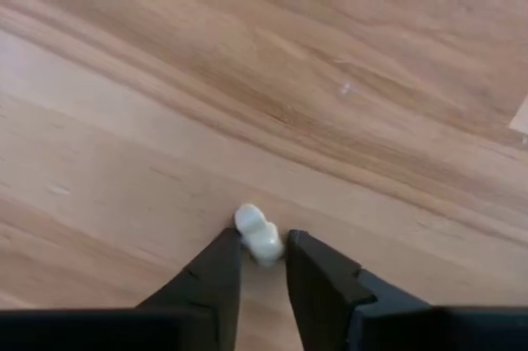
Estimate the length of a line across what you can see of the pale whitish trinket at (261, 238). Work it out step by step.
Real size ≈ 2.0 cm
Endpoints: (240, 207), (276, 259)
Size in pixels = √((276 − 240)² + (259 − 207)²) = 63 px
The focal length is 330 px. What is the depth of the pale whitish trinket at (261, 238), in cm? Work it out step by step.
Depth = focal length × real size / size in pixels = 330 × 2.0 / 63 = 10.5 cm
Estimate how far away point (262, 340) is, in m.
0.115
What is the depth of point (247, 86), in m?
0.095
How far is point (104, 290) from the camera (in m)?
0.114
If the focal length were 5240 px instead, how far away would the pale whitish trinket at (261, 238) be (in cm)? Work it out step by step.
Depth = focal length × real size / size in pixels = 5240 × 2.0 / 63 = 166.3 cm
